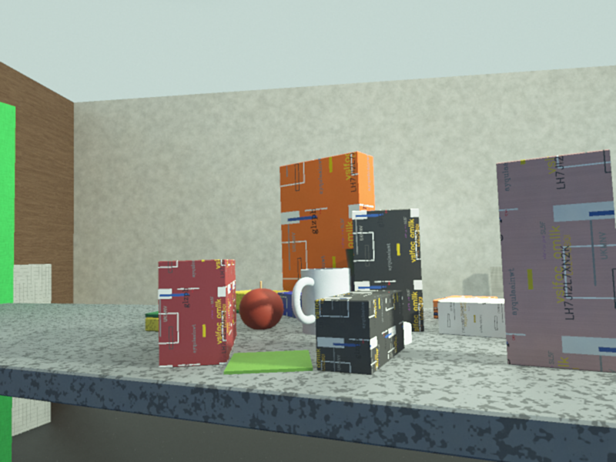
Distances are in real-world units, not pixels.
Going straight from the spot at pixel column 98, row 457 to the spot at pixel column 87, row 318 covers 205.9 cm.
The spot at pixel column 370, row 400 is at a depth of 30.6 cm.
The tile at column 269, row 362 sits 41.7 cm from the camera.
